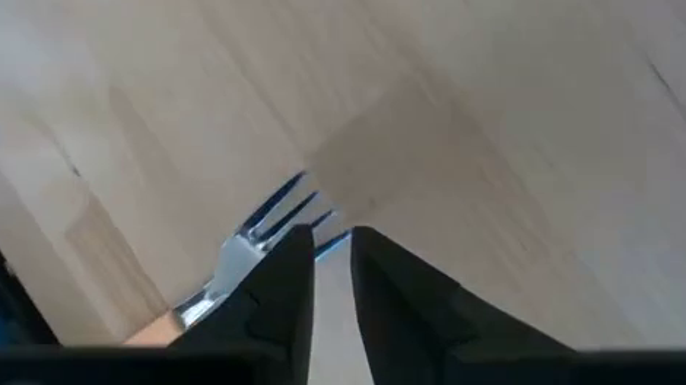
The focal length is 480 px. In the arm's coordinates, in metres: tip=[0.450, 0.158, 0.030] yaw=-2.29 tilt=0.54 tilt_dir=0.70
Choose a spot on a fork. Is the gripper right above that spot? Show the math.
Fork: at (298, 206)
Where the gripper would land: (388, 204)
Error right in the image ≈ -0.029 m
Error up in the image ≈ -0.007 m
Image right, in the arm's axes = (cos(yaw), sin(yaw)) = (cos(-2.29), sin(-2.29)) = (-0.659, -0.752)
Image up, in the arm's axes = (-sin(yaw), cos(yaw)) = (0.752, -0.659)
Move = error right × image right + error up × image up = -0.029 × (-0.659, -0.752) + (-0.007) × (0.752, -0.659) = (0.014, 0.026) m
Goal = tip + move = (0.450, 0.158) + (0.014, 0.026) = (0.464, 0.184) m
Distance to move = √(0.014² + 0.026²) = 0.030 m
Lined up (within 0.02 m)? 0.030 ≥ 0.02, so no
